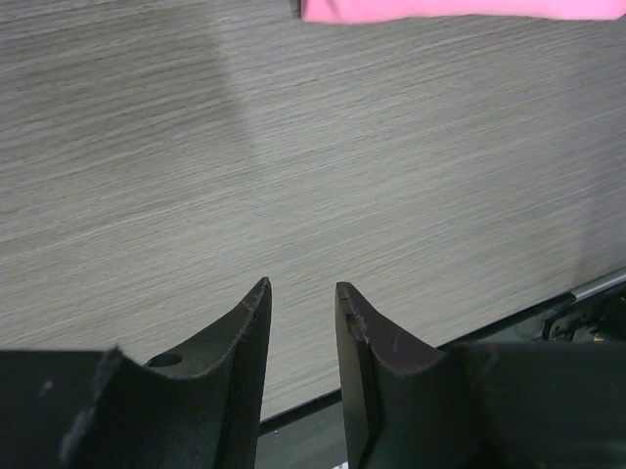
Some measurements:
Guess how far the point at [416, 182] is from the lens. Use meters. 0.278 m
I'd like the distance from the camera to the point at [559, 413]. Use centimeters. 3.1 cm
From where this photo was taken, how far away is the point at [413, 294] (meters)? 0.337 m
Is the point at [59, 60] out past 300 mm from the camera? no
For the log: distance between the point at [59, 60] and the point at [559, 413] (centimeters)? 21.9 cm
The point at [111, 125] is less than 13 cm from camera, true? no
